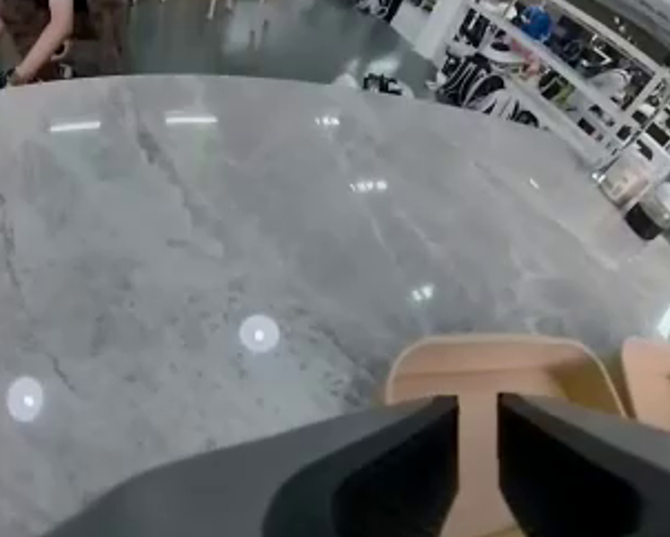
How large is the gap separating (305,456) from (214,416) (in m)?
0.126

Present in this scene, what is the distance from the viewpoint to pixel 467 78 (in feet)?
6.974

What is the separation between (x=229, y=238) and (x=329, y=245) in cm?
7.1

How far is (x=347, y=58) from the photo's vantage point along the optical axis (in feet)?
7.692

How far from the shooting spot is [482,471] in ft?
0.589

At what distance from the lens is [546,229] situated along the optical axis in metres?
0.356

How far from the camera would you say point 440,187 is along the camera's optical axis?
1.134 feet

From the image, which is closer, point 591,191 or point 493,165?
point 493,165

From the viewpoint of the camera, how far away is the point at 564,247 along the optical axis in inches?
13.50

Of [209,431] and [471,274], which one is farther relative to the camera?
[471,274]

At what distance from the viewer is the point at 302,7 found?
2.773m

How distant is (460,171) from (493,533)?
0.360m

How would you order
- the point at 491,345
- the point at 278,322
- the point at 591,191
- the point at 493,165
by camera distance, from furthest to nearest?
the point at 591,191, the point at 493,165, the point at 278,322, the point at 491,345

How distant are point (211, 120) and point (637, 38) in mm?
6655

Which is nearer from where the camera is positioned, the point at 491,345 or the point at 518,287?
the point at 491,345

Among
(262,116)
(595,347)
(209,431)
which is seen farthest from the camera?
(262,116)

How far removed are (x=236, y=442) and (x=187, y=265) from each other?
110mm

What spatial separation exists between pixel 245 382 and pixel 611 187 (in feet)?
2.149

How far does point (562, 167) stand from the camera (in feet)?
1.621

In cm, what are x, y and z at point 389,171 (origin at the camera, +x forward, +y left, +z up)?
(33.8, -5.2, 9.9)

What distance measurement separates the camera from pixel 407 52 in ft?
9.176

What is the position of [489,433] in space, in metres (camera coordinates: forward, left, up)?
(0.194, -0.092, -0.112)

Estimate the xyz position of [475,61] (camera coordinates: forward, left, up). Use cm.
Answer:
(207.4, -93.5, 156.3)
